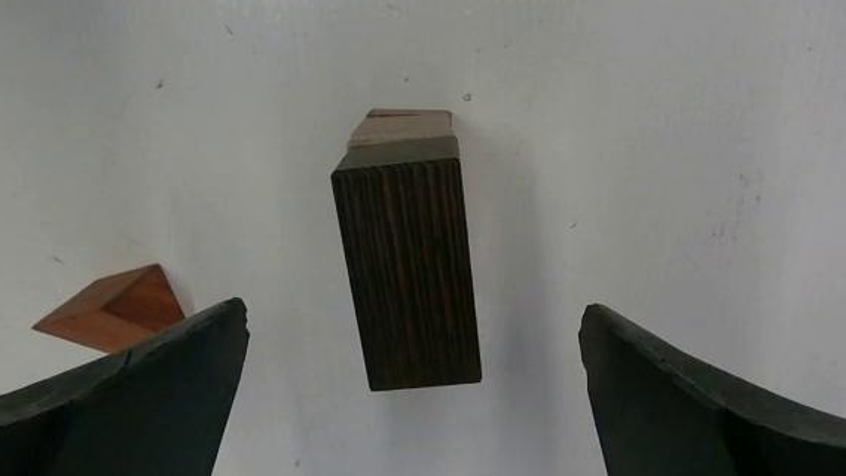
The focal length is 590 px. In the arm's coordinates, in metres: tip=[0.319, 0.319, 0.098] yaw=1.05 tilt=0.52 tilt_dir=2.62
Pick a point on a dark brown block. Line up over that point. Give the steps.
Dark brown block: pixel (409, 261)
Where the gripper would land: (411, 315)
Error right in the image ≈ -0.001 m
Error up in the image ≈ 0.016 m
Image right, in the arm's axes = (cos(yaw), sin(yaw)) = (cos(1.05), sin(1.05)) = (0.498, 0.867)
Image up, in the arm's axes = (-sin(yaw), cos(yaw)) = (-0.867, 0.498)
Move = error right · image right + error up · image up = -0.001 · (0.498, 0.867) + 0.016 · (-0.867, 0.498) = (-0.014, 0.007) m
Goal = tip + move = (0.319, 0.319) + (-0.014, 0.007) = (0.305, 0.326) m
Distance to move = √((-0.014)² + 0.007²) = 0.016 m
Lined up to begin with (within 0.02 m)? 0.016 < 0.02, so yes
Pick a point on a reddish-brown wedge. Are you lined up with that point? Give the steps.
Reddish-brown wedge: pixel (112, 308)
Where the gripper would land: (411, 315)
Error right in the image ≈ -0.109 m
Error up in the image ≈ -0.023 m
Image right, in the arm's axes = (cos(yaw), sin(yaw)) = (cos(1.05), sin(1.05)) = (0.498, 0.867)
Image up, in the arm's axes = (-sin(yaw), cos(yaw)) = (-0.867, 0.498)
Move = error right · image right + error up · image up = -0.109 · (0.498, 0.867) + (-0.023) · (-0.867, 0.498) = (-0.034, -0.106) m
Goal = tip + move = (0.319, 0.319) + (-0.034, -0.106) = (0.285, 0.213) m
Distance to move = √((-0.034)² + (-0.106)²) = 0.111 m
Lined up (within 0.02 m)? 0.111 ≥ 0.02, so no
